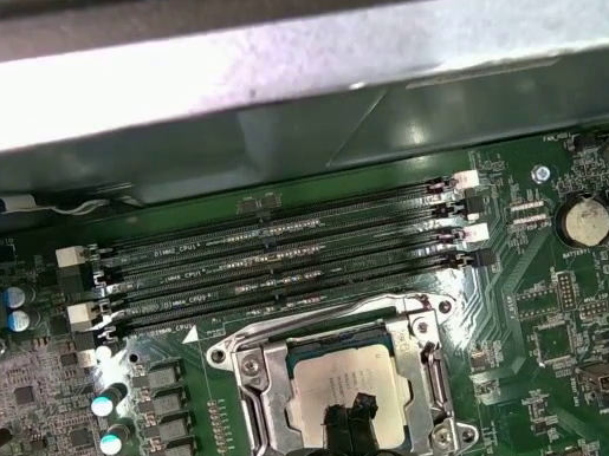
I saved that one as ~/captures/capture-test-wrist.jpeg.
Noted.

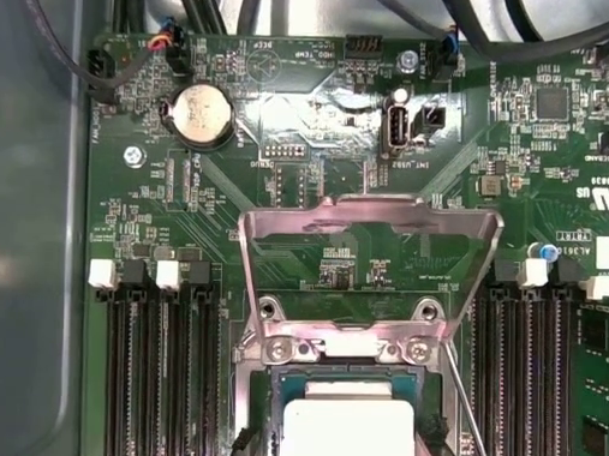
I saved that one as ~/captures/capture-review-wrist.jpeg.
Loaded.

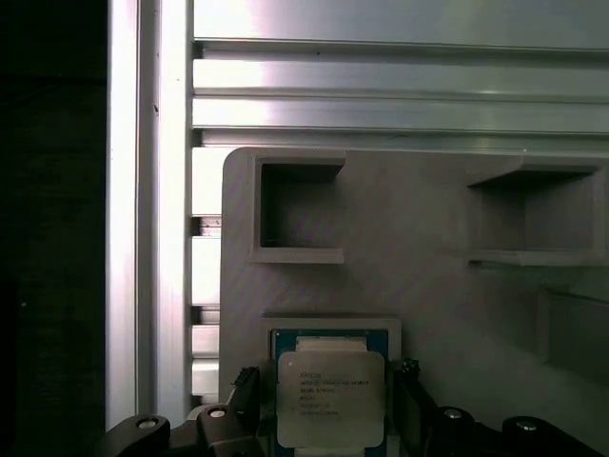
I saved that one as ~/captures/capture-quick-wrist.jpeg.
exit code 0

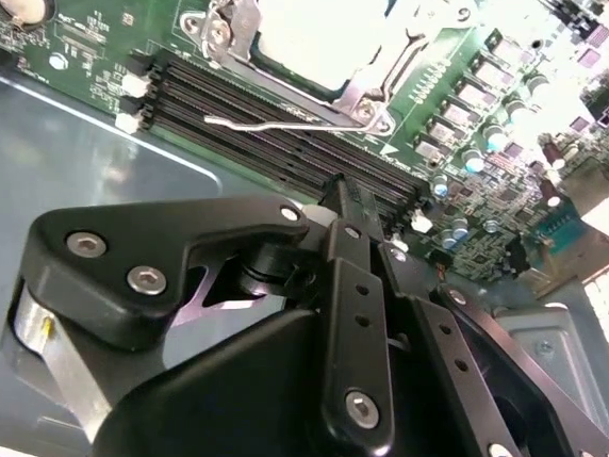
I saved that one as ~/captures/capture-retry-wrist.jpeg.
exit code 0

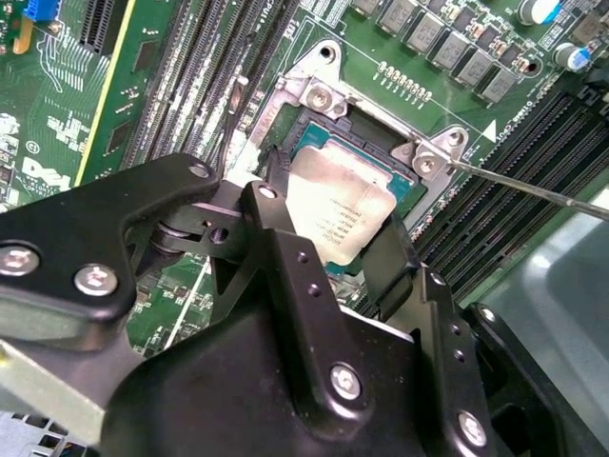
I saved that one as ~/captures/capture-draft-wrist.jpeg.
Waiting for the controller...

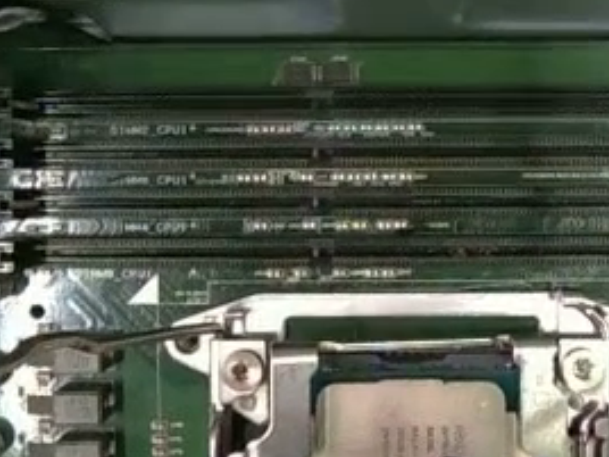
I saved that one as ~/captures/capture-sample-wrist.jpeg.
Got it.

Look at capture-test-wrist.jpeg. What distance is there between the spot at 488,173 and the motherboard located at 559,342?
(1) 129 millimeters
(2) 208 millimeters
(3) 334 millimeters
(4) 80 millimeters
(4) 80 millimeters
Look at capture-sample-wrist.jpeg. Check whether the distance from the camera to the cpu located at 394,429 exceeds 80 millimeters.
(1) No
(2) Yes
(2) Yes
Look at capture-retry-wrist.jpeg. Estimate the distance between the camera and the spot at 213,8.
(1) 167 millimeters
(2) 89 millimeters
(1) 167 millimeters
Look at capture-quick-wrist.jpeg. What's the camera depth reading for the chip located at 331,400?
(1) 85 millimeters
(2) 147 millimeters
(2) 147 millimeters
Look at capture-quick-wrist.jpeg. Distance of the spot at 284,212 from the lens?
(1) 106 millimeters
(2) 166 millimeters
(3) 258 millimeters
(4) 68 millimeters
(2) 166 millimeters
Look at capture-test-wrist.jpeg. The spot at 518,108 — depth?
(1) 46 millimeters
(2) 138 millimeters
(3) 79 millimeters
(2) 138 millimeters
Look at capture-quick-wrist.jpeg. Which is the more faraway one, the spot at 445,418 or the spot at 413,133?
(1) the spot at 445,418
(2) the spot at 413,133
(2) the spot at 413,133
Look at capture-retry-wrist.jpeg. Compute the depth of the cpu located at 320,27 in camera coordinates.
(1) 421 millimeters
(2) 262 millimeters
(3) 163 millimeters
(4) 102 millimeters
(3) 163 millimeters
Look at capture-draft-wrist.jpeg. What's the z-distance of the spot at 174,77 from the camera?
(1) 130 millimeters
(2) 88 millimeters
(1) 130 millimeters
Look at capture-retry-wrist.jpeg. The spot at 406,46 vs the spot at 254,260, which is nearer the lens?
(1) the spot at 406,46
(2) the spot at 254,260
(2) the spot at 254,260
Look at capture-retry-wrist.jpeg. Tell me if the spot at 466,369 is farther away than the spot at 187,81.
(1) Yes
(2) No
(2) No
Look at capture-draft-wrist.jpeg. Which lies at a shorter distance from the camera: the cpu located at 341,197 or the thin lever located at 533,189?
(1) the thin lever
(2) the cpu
(1) the thin lever
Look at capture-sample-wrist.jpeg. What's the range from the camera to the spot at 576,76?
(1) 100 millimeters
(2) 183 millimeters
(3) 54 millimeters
(2) 183 millimeters
